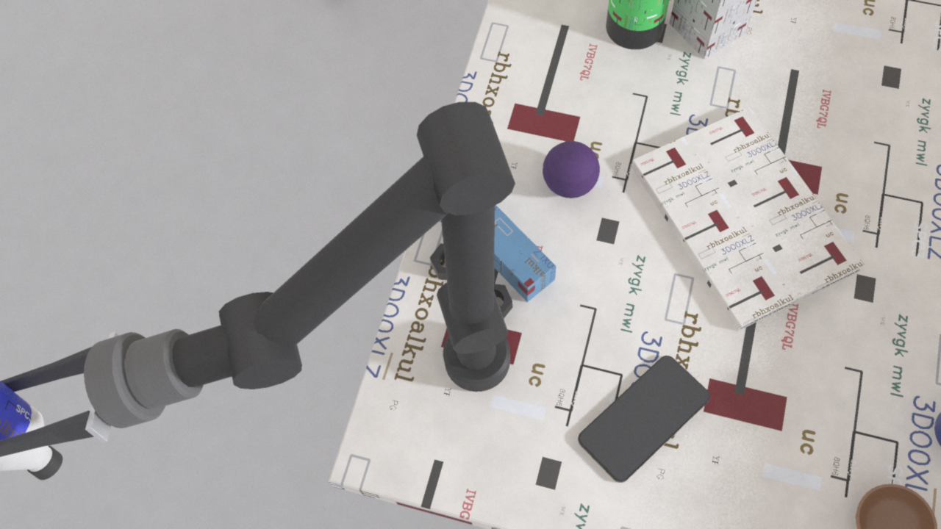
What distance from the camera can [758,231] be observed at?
1177mm

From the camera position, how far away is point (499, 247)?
45.51 inches

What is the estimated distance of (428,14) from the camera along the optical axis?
7.058ft

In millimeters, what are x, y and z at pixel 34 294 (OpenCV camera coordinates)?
(-837, 59, 1913)

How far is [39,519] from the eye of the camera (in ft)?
5.687

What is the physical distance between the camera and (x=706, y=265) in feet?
3.812

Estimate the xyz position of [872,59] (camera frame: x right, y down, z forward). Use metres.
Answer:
(0.522, -0.266, 1.291)

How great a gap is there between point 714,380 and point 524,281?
0.241 metres

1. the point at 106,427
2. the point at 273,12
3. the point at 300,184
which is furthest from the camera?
the point at 273,12

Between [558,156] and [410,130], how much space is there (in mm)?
896

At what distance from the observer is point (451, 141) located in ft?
2.328

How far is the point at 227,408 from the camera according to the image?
1802 millimetres

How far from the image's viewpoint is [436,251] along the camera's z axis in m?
1.181

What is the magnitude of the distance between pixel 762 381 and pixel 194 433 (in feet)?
3.521

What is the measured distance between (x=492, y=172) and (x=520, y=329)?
48.0 cm

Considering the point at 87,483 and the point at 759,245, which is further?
the point at 87,483
